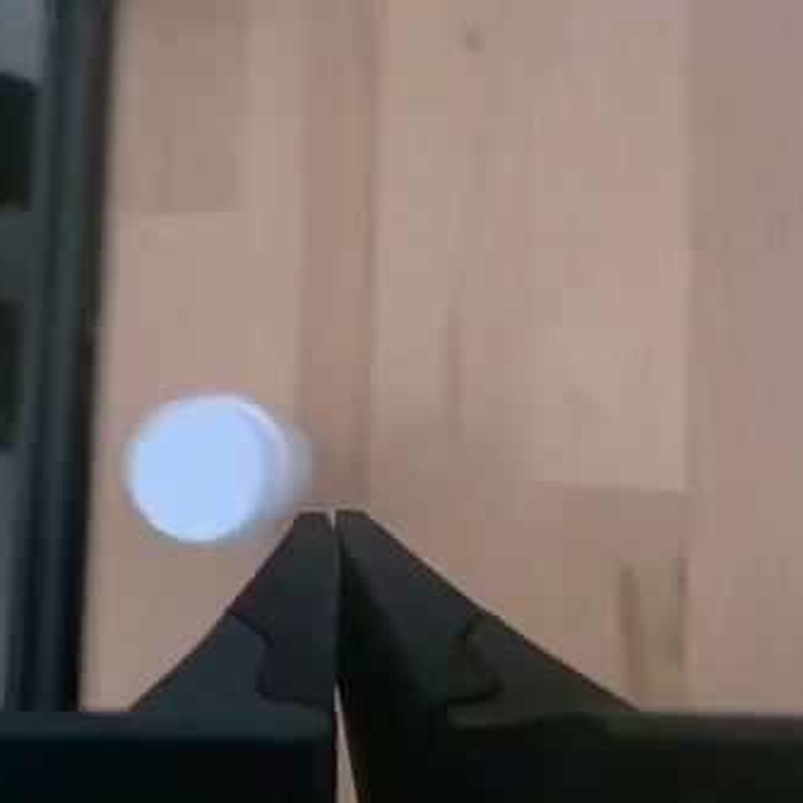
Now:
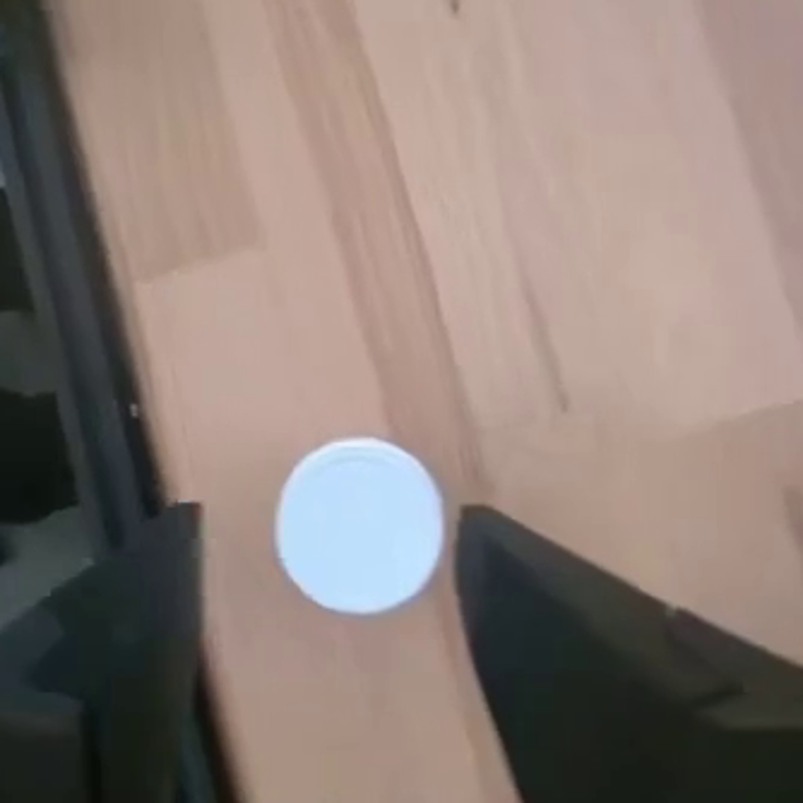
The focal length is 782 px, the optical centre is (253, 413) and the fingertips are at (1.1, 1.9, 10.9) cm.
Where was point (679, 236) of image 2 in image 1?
[603, 310]
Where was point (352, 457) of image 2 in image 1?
[234, 410]
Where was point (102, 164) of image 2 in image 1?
[125, 100]
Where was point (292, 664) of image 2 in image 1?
[162, 582]
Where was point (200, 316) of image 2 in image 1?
[166, 257]
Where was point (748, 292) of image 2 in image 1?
[650, 379]
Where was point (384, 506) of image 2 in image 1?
[232, 453]
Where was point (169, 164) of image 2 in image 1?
[181, 117]
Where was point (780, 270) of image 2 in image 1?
[685, 368]
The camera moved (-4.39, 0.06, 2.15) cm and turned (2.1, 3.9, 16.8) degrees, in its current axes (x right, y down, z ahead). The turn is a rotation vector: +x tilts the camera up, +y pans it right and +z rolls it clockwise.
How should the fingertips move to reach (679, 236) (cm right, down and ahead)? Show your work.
Match in image 1: (603, 310)
Lens distortion: small
With the camera's turn undone = (603, 310) rotated by (-2.1, -3.9, -16.8) degrees = (501, 255)
Shift in x = 501 − 679 = -178 px
Pixels from centre = 501 − 253 = 248 px
Depth = (focal length × move right − pixels from centre × move ahead) / shift = (782 × (-4.39) − 248 × 2.15) / (-178) = (-3432.98 − 533.2) / (-178) = -3966.18 / (-178) = 22.3 cm
Right of the camera = (x − centre x) × depth / focal length = (679 − 253) × 22.3 / 782 = 12.1 cm
Down from the camera = (y − centre y) × depth / focal length = (236 − 413) × 22.3 / 782 = -5.0 cm
Offset = (right, down, depth) − fingertips = (12.1, -5.0, 22.3) − (1.1, 1.9, 10.9) = (11.0, -6.9, 11.4) cm
Between the fingers? no
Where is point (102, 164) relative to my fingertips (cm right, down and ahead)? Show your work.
Match in image 1: (125, 100)
Lens distortion: small
With the camera's turn undone = (125, 100) rotated by (-2.1, -3.9, -16.8) degrees = (-9, 185)
Shift in x = -9 − 102 = -111 px
Pixels from centre = -9 − 253 = -262 px
Depth = (focal length × move right − pixels from centre × move ahead) / shift = (782 × (-4.39) − (-262) × 2.15) / (-111) = (-3432.98 − (-563.3)) / (-111) = -2869.68 / (-111) = 25.9 cm
Right of the camera = (x − centre x) × depth / focal length = (102 − 253) × 25.9 / 782 = -5.0 cm
Down from the camera = (y − centre y) × depth / focal length = (164 − 413) × 25.9 / 782 = -8.2 cm
Offset = (right, down, depth) − fingertips = (-5.0, -8.2, 25.9) − (1.1, 1.9, 10.9) = (-6.1, -10.1, 15.0) cm
Between the fingers? no
